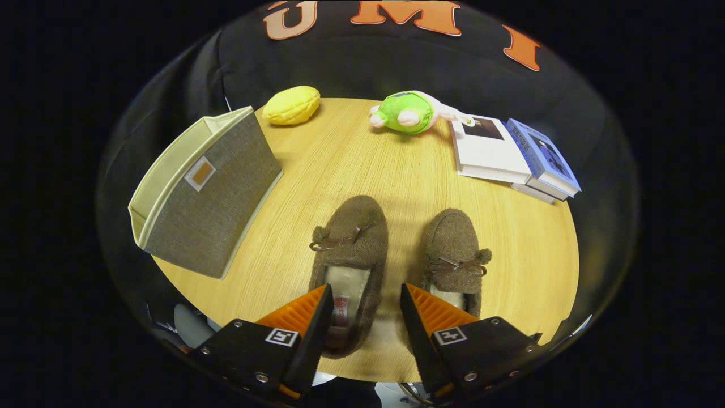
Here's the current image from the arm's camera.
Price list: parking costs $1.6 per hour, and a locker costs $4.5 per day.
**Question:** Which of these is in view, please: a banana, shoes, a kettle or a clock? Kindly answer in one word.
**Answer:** Shoes

**Question:** Depth to the point located at (291, 105), please. [centimetres] Return JSON.
**Answer:** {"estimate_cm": 36.4}

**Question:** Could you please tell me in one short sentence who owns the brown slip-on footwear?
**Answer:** I'm sorry, but I can't tell who owns it from the photo.

**Question:** Next, the distance between the spot at pixel (310, 152) and the point located at (291, 105). [centimetres] Return JSON.
**Answer:** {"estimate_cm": 16.9}

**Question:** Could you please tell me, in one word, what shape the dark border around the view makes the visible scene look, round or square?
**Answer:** Round

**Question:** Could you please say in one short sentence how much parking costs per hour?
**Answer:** Parking costs $1.6 per hour.

